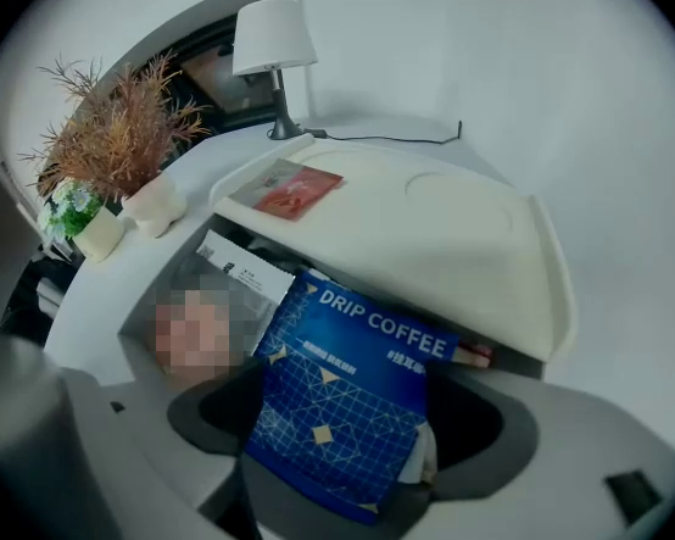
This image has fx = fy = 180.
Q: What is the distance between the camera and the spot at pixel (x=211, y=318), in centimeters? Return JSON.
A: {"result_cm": 10.7}
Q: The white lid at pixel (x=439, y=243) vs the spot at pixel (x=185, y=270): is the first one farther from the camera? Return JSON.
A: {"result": false}
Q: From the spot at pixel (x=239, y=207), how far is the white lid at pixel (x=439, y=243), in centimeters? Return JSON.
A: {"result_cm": 13.3}
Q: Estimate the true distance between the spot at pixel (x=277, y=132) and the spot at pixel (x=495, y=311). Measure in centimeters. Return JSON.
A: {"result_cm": 58.8}
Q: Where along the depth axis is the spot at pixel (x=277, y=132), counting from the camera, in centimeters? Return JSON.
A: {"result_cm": 42.6}
